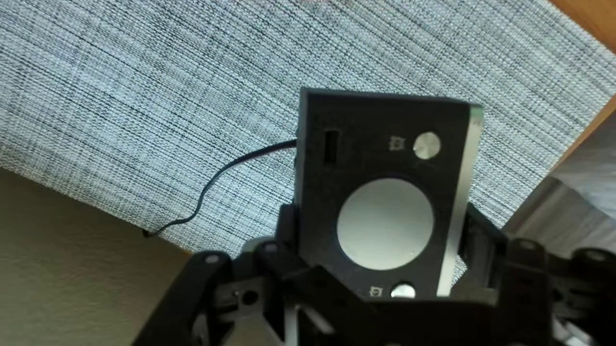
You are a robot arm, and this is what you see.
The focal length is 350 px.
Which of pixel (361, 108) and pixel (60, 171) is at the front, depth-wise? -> Pixel (361, 108)
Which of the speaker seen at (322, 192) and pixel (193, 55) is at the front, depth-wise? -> The speaker seen at (322, 192)
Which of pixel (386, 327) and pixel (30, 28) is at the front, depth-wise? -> Pixel (386, 327)
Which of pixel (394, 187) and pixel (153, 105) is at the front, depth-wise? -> Pixel (394, 187)
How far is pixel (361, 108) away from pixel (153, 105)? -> 21.0cm
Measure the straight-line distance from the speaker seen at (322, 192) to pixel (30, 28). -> 26.7cm
